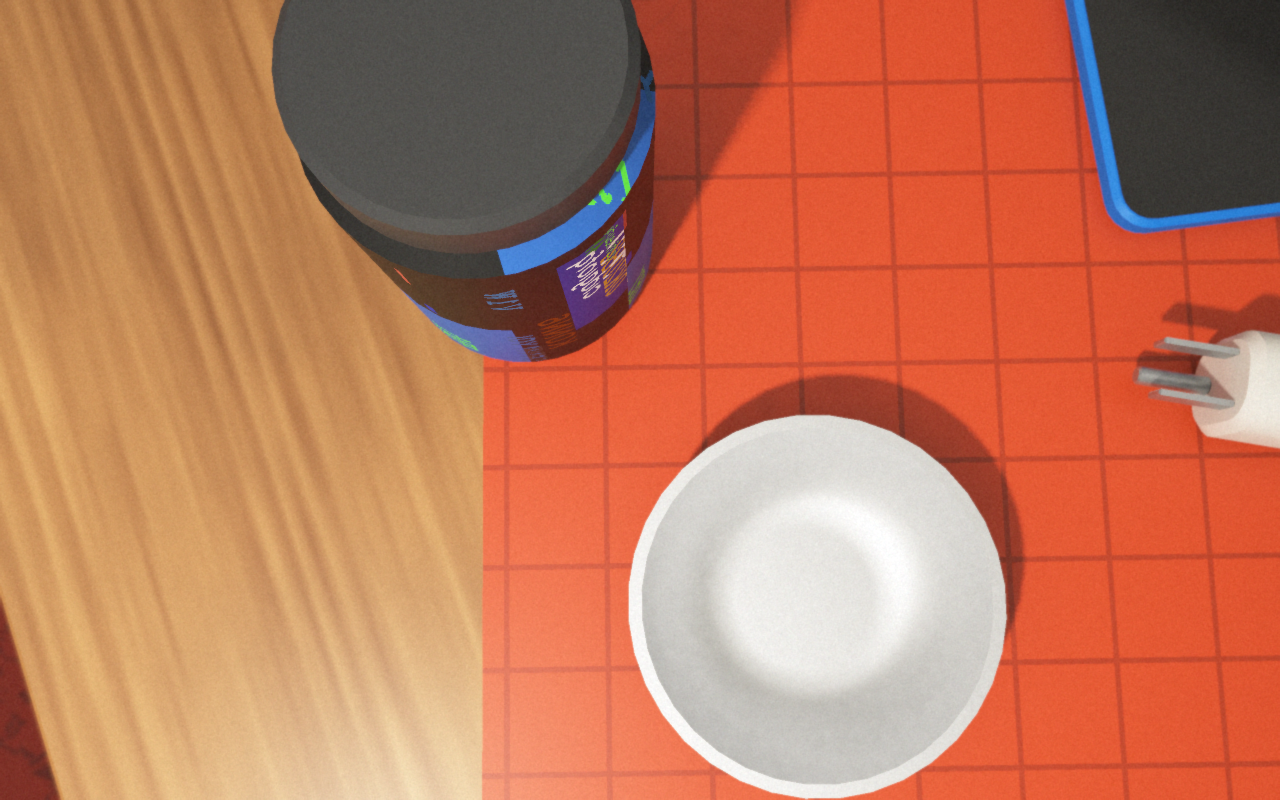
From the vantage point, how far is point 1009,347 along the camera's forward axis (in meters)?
0.28

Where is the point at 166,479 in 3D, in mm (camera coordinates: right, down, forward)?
(-123, 21, 280)

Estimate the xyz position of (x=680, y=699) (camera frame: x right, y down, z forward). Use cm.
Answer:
(0.9, 7.0, 25.2)

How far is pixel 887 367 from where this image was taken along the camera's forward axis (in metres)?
0.28

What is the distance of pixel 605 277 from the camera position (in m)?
0.23

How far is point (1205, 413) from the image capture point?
0.887ft

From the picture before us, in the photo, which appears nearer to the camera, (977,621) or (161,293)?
(977,621)

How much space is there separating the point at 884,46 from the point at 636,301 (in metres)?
0.10

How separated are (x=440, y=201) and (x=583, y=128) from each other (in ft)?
0.08

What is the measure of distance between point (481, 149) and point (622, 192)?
2.9 cm

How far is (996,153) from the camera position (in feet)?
0.95

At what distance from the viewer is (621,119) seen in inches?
6.84

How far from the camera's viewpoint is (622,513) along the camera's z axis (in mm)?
278

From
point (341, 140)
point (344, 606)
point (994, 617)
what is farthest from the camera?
point (344, 606)

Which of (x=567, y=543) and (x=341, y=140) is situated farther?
(x=567, y=543)

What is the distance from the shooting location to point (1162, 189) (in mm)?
280

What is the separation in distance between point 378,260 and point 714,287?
0.361 ft
